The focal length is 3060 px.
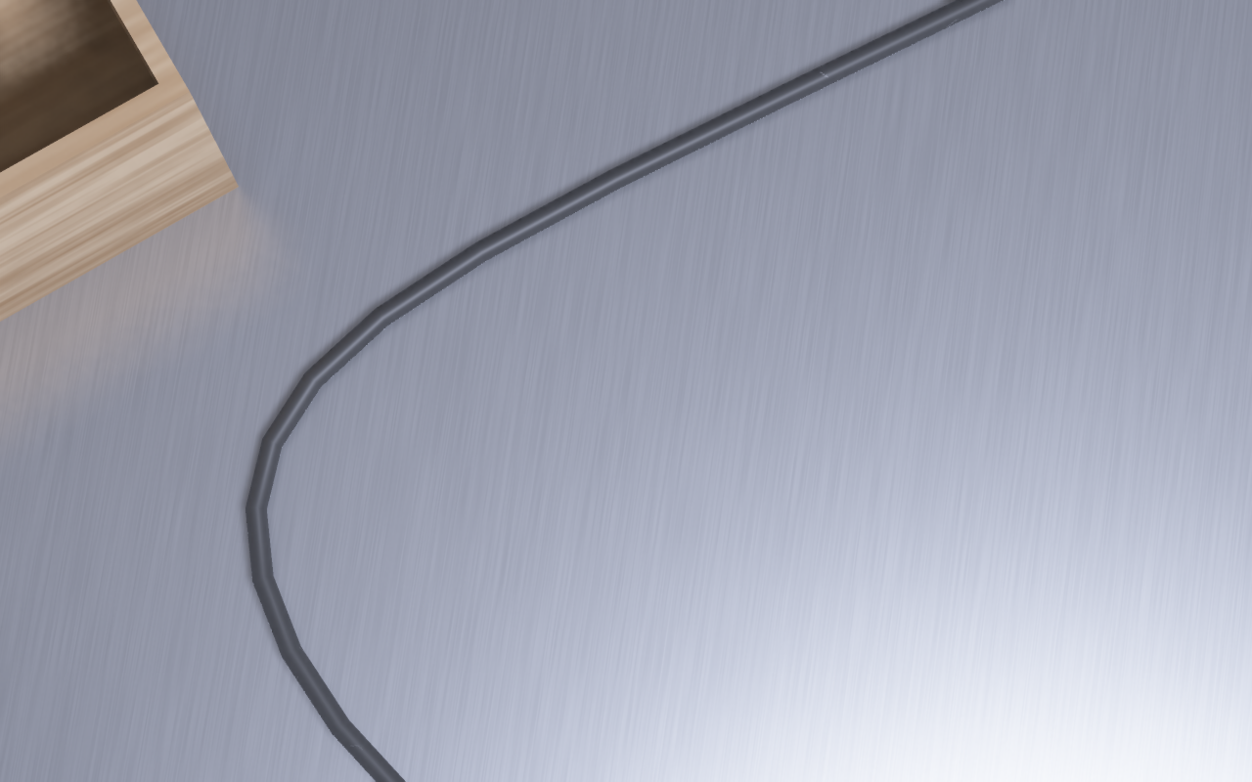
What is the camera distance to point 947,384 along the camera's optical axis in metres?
0.767

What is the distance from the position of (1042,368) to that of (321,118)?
0.634 feet

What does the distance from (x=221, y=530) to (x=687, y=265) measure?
0.134 meters

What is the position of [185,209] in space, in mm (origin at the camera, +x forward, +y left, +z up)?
(770, 111, 46)

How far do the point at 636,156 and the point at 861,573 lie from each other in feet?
0.391

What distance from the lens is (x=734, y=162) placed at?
77.8cm

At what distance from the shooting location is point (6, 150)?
77.5cm

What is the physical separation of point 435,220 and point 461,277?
17mm

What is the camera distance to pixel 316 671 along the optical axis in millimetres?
751

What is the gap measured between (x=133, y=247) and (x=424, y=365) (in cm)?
8.0

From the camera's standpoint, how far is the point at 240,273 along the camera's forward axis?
77.3 centimetres

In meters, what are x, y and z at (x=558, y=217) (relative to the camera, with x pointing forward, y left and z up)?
(0.771, 0.017, 0.044)

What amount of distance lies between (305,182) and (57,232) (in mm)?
73

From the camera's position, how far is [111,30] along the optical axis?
0.781 m

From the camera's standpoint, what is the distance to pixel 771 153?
77.8cm

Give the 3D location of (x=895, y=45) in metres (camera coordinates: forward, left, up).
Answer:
(0.778, -0.068, 0.088)

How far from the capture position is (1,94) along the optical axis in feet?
2.552

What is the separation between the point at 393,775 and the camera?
0.745m
